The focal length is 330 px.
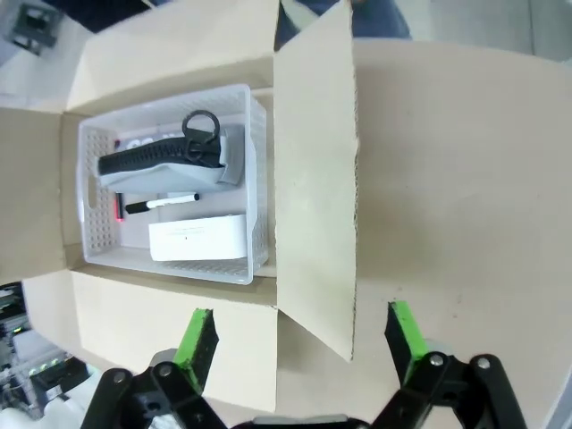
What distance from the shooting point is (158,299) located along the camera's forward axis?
33.3 centimetres

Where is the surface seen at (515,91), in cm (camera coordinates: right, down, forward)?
(26.2, -14.9, 27.6)

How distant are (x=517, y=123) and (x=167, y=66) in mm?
399

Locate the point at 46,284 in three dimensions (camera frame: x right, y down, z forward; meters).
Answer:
(-0.508, 0.129, 0.568)

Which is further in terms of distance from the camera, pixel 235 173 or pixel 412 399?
pixel 235 173

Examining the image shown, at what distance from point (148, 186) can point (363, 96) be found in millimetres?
262

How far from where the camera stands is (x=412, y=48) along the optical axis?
0.308 meters

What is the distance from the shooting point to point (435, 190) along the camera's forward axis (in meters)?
0.321

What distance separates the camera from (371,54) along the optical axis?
12.82 inches

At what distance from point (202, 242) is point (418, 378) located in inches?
11.32

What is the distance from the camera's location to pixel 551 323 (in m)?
0.283

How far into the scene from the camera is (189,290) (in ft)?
1.093

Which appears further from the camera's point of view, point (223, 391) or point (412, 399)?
point (223, 391)

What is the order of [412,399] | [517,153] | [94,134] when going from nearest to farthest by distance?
[412,399] → [517,153] → [94,134]

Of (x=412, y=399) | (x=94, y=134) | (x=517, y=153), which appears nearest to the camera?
(x=412, y=399)

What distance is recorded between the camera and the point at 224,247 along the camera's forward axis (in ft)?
1.102

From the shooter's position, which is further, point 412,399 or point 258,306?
point 258,306

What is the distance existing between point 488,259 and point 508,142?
131 millimetres

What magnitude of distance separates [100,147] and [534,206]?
22.23 inches

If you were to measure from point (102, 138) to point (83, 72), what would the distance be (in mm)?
105

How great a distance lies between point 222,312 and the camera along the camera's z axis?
1.007 feet

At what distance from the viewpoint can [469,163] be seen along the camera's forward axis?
30.6 cm

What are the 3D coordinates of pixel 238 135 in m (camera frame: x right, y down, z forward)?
(-0.048, -0.099, 0.352)
